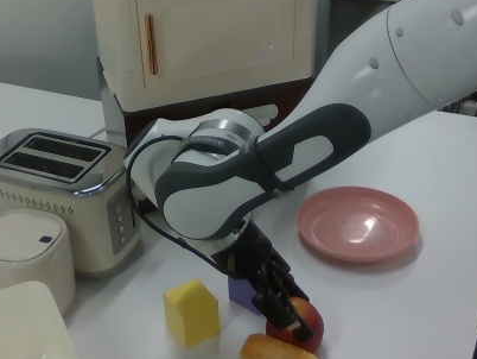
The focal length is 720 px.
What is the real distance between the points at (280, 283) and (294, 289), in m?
0.082
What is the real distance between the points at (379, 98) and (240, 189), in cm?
16.7
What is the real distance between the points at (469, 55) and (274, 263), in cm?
43.1
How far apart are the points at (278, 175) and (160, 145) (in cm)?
19.5
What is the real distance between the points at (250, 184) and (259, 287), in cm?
24.3
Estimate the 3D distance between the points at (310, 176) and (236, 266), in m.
0.250
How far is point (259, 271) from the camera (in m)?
0.940
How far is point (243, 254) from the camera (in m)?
0.932
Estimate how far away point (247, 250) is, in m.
0.932
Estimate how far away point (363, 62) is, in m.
0.685
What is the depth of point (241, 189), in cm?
75.3
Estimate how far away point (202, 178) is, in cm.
76.7
